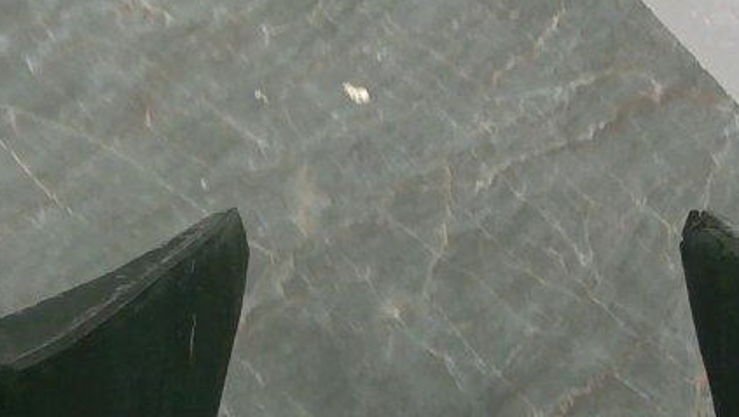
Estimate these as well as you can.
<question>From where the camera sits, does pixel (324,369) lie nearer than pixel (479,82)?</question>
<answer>yes</answer>
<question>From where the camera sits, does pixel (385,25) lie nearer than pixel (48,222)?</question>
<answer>no</answer>
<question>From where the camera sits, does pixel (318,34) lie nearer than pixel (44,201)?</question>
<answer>no</answer>
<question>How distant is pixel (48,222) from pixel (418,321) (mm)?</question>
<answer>114 millimeters</answer>
